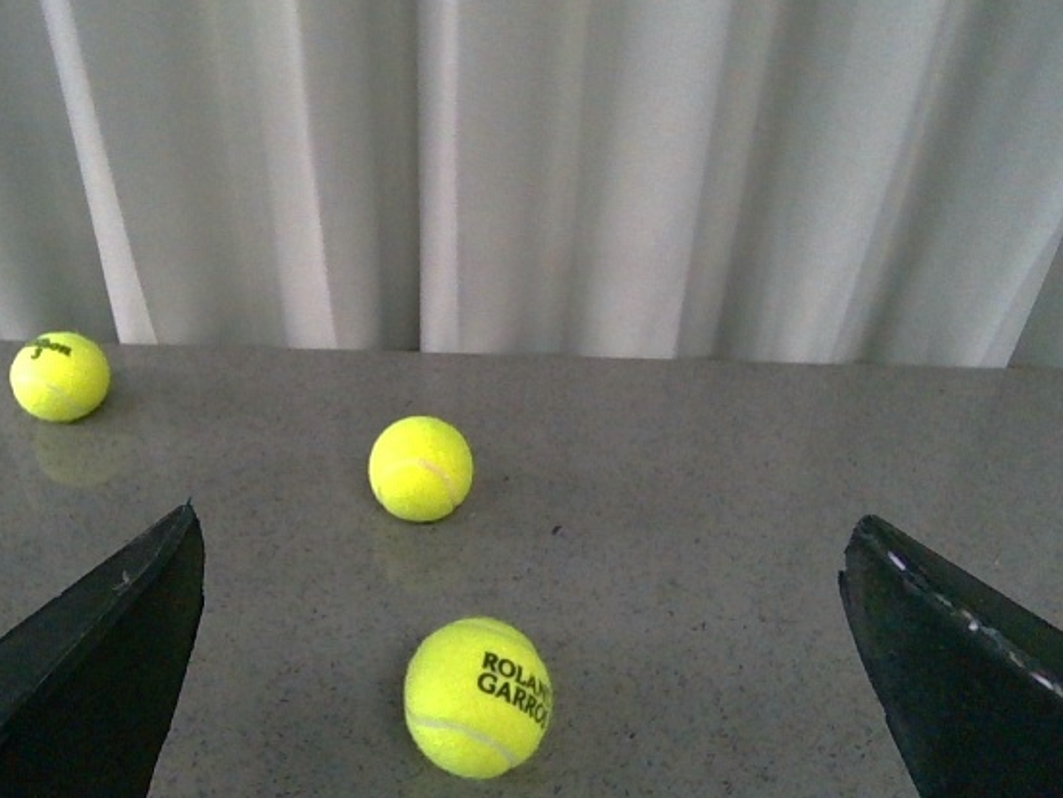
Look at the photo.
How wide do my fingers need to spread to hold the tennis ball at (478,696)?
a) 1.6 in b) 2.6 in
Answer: b
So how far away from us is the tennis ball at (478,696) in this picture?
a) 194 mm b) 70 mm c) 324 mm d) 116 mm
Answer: c
